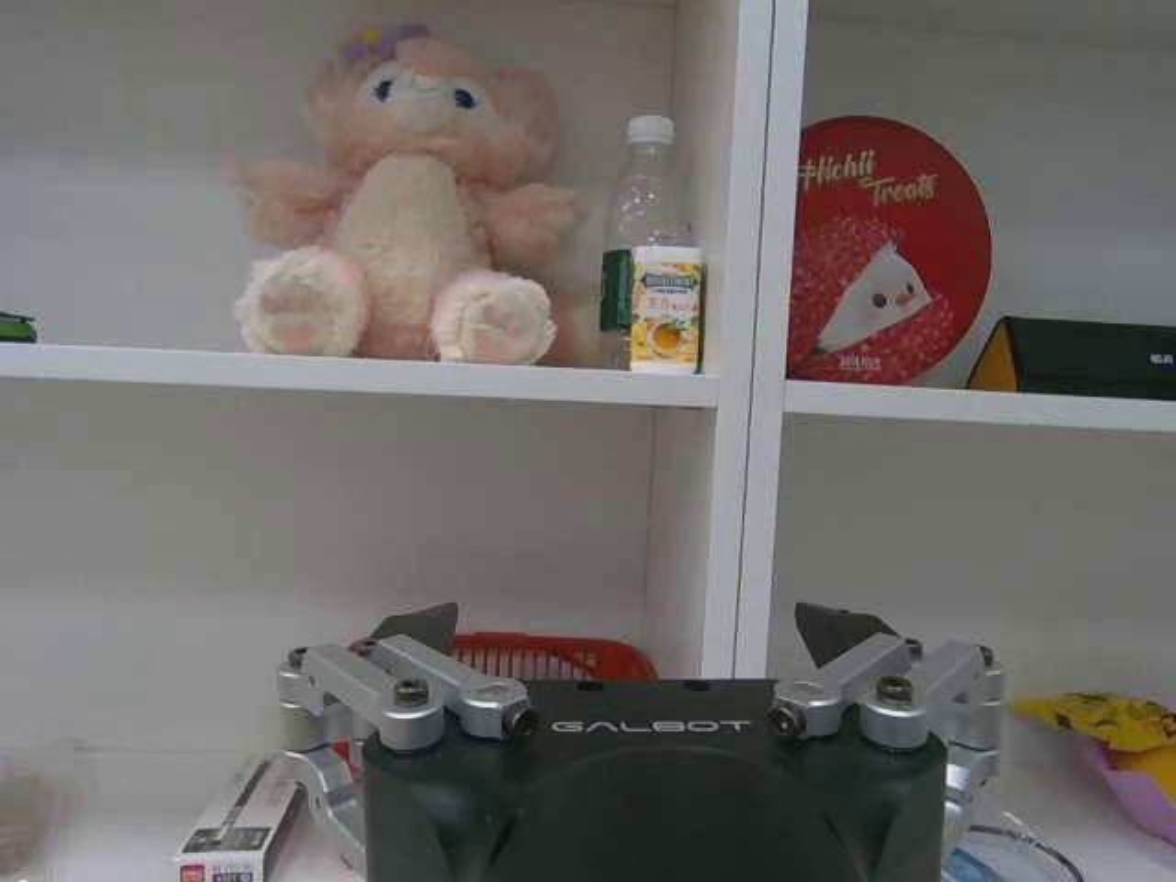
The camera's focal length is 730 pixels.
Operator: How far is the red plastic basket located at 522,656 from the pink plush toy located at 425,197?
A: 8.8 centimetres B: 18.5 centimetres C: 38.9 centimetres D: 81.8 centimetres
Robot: C
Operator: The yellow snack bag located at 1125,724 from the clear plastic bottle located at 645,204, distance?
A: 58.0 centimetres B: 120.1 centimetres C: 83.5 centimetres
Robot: A
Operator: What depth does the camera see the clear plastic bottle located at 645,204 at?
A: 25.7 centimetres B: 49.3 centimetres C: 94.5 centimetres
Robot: B
